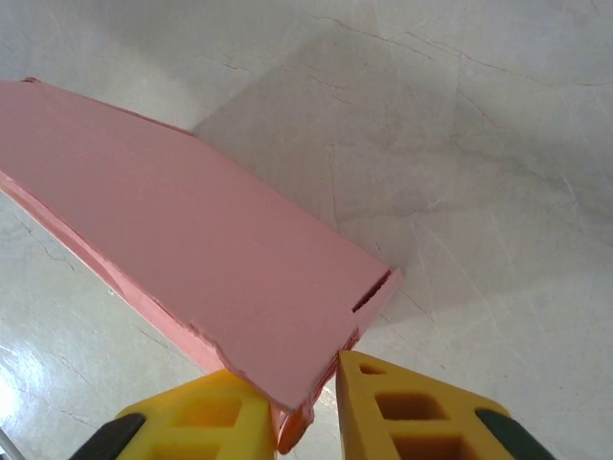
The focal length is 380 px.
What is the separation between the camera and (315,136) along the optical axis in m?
0.209

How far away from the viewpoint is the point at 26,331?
0.286 metres

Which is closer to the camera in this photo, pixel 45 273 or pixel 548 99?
pixel 548 99

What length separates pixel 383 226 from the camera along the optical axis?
0.650 ft

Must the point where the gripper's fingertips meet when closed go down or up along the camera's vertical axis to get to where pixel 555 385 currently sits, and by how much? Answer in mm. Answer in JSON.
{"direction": "down", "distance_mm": 37}

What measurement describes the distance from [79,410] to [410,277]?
25.4cm

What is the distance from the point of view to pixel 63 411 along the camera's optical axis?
10.85 inches

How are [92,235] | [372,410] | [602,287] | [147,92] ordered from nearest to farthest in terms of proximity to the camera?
1. [372,410]
2. [92,235]
3. [602,287]
4. [147,92]

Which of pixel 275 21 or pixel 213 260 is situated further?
pixel 275 21

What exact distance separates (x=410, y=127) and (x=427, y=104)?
0.014 meters

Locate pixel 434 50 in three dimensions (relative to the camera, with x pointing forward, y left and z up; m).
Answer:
(0.188, -0.066, 0.091)

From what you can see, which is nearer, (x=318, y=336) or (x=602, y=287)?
(x=318, y=336)

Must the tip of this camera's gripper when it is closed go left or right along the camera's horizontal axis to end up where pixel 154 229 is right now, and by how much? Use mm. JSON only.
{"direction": "left", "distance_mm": 42}

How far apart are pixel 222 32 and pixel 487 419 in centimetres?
23.7

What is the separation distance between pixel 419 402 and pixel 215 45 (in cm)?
22.7

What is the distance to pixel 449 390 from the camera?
6.9cm

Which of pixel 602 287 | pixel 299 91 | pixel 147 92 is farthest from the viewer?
pixel 147 92

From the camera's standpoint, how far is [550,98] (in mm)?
172

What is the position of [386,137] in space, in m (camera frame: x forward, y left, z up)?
(0.196, -0.044, 0.049)

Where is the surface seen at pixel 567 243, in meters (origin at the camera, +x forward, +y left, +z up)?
(0.171, -0.122, -0.006)

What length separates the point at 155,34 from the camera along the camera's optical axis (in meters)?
0.241

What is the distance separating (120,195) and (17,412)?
0.956 feet

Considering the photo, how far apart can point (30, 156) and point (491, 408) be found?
0.129m

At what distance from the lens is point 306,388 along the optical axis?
0.259 feet

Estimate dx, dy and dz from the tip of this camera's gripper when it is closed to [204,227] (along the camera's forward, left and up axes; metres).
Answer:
(0.021, 0.031, 0.036)

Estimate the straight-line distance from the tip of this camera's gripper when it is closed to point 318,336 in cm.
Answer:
0.9

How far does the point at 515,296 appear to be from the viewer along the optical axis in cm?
17.9
